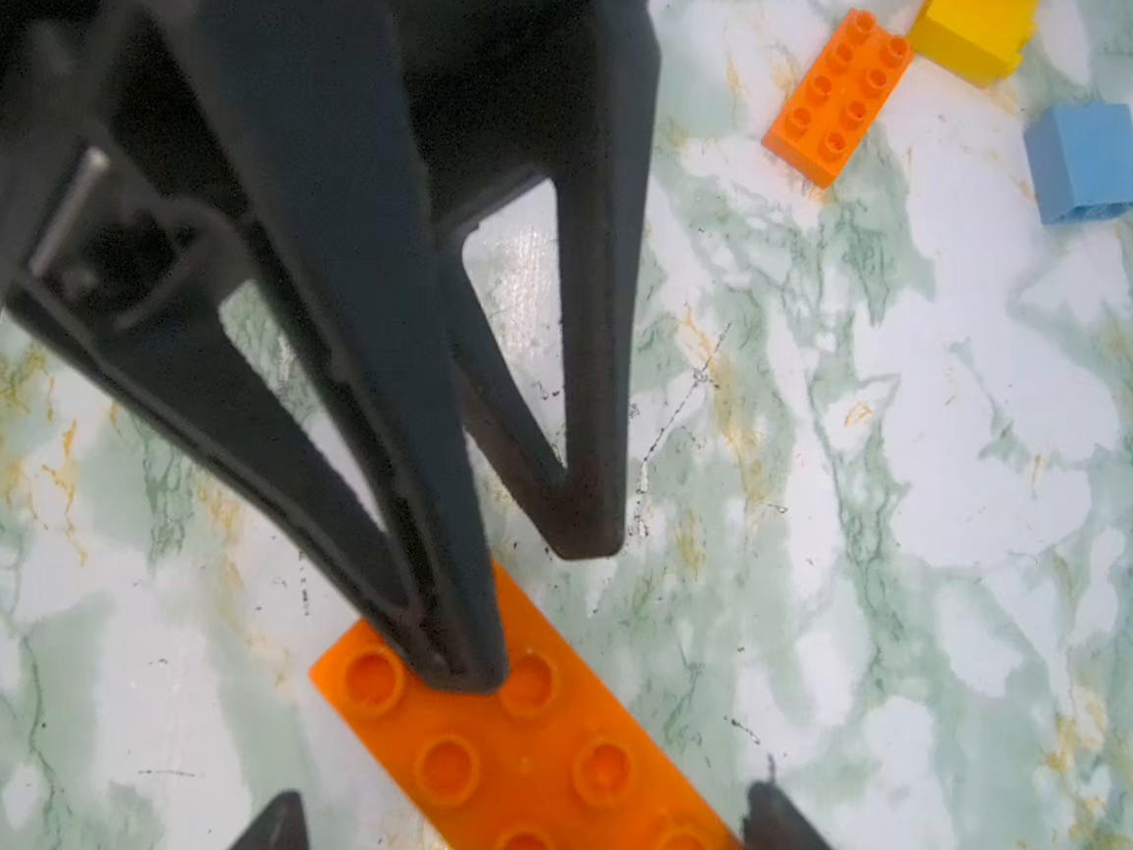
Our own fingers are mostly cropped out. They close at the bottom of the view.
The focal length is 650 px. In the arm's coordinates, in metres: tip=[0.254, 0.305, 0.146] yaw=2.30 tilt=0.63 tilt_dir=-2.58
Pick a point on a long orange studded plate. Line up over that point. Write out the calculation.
Long orange studded plate: at (599, 773)
Going straight down, the gripper lands at: (542, 833)
Gap right in the picture ≈ 0.008 m
Gap up in the picture ≈ 0.009 m
Picture right, in the arm's axes = (cos(yaw), sin(yaw)) = (cos(2.30), sin(2.30)) = (-0.666, 0.746)
Picture up, in the arm's axes = (-sin(yaw), cos(yaw)) = (-0.746, -0.666)
Move = gap right × picture right + gap up × picture up = 0.008 × (-0.666, 0.746) + 0.009 × (-0.746, -0.666) = (-0.012, 0.000) m
New position = tip + move = (0.254, 0.305) + (-0.012, 0.000) = (0.242, 0.305) m
Length of the move = √((-0.012)² + 0.000²) = 0.012 m
Lined up to begin with (within 0.02 m)? 0.012 < 0.02, so yes
